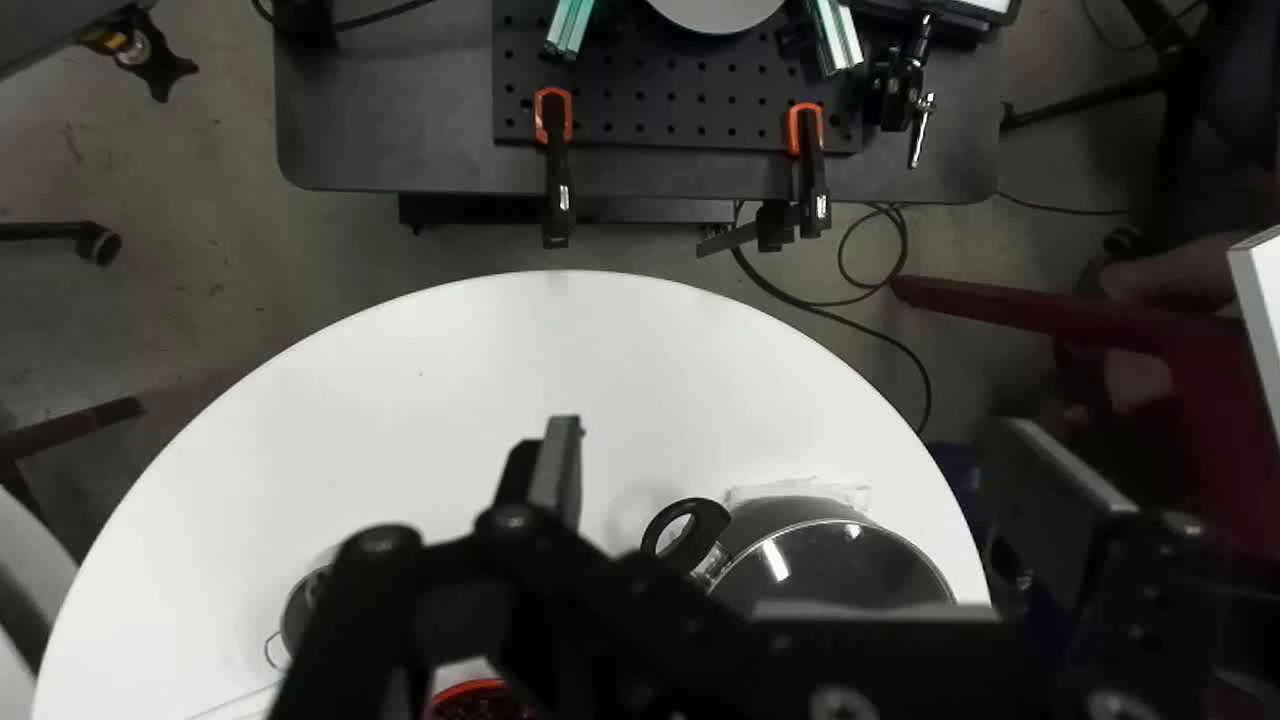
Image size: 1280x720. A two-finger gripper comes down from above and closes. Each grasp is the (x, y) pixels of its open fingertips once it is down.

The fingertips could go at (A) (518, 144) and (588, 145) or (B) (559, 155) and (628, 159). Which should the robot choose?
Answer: A

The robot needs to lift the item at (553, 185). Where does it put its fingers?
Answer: [[532, 166], [580, 167]]

